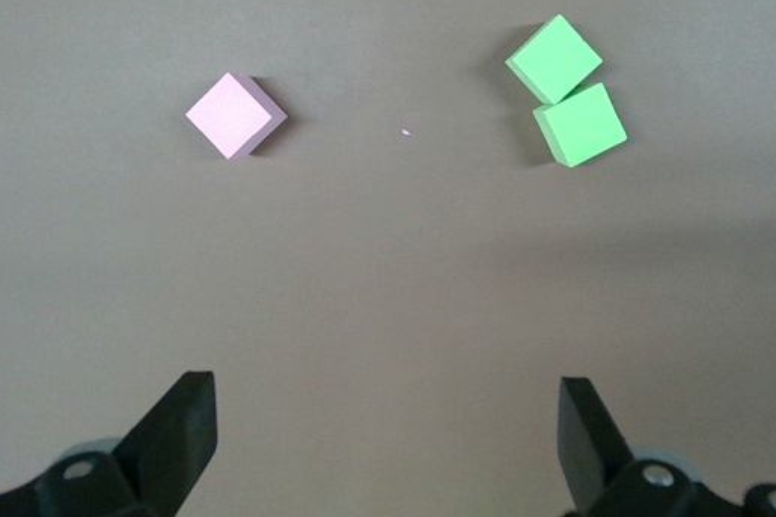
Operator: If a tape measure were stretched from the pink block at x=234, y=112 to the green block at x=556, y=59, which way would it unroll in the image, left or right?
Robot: right
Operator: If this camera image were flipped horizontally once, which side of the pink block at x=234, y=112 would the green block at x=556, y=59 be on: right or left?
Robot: left
